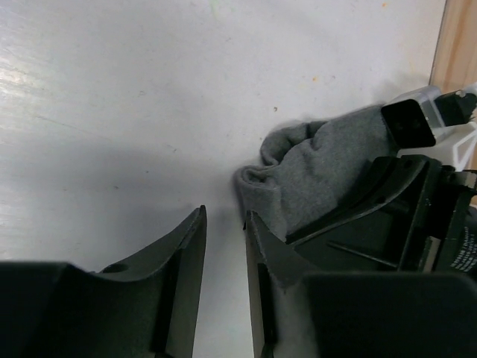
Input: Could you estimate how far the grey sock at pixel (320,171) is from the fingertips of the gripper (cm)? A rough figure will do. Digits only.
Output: 10
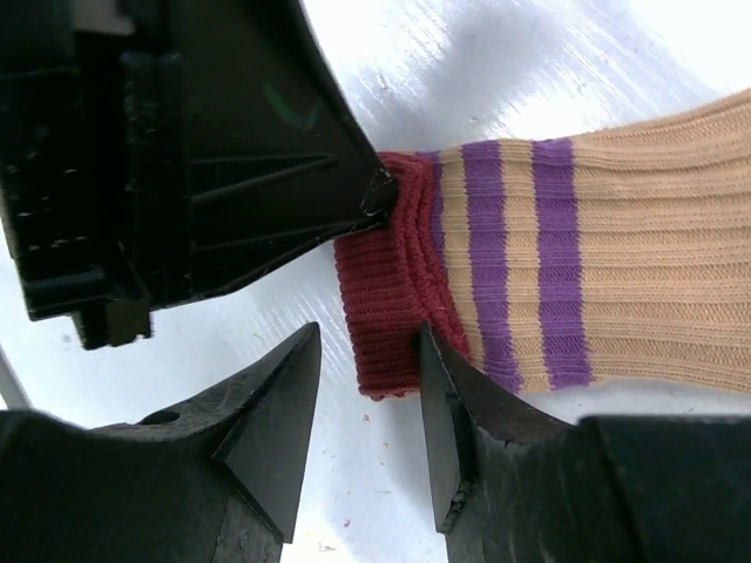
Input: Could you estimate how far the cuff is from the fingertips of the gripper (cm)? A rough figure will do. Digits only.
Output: 1
